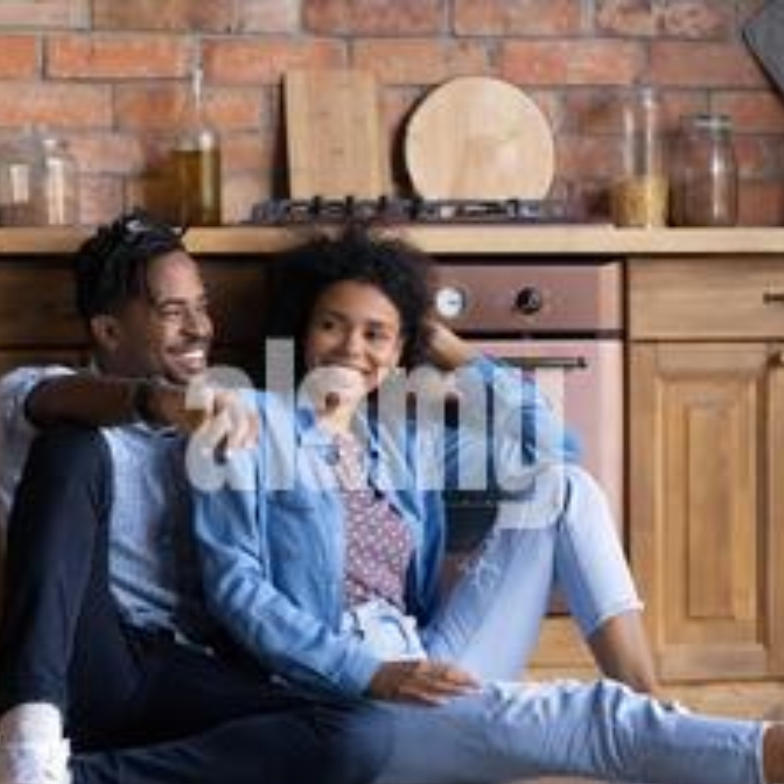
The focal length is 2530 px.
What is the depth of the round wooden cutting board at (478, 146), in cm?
492.6
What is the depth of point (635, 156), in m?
4.99
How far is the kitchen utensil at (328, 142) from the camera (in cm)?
486.3
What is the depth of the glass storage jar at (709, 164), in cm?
492.6
